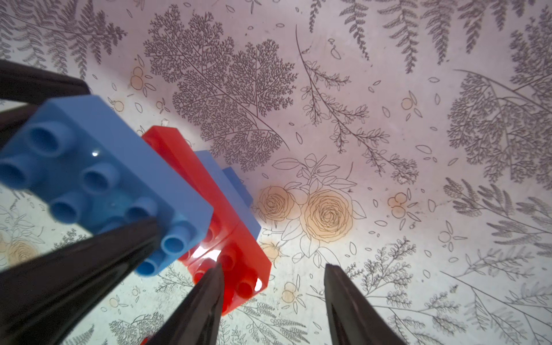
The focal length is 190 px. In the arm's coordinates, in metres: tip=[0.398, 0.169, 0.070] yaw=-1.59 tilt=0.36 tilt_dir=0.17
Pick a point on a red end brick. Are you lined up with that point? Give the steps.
Red end brick: at (241, 268)
Spot straight below the gripper: (284, 230)
Gap right in the picture ≈ -0.020 m
Gap up in the picture ≈ 0.004 m
Picture right, in the arm's axes = (cos(yaw), sin(yaw)) = (cos(-1.59), sin(-1.59)) = (-0.019, -1.000)
Picture up, in the arm's axes = (-sin(yaw), cos(yaw)) = (1.000, -0.019)
Move = gap right × picture right + gap up × picture up = -0.020 × (-0.019, -1.000) + 0.004 × (1.000, -0.019) = (0.004, 0.020) m
Goal = tip + move = (0.398, 0.169) + (0.004, 0.020) = (0.402, 0.189) m
Distance to move = √(0.004² + 0.020²) = 0.02040 m
Lined up (within 0.02 m)? 0.02040 ≥ 0.02, so no
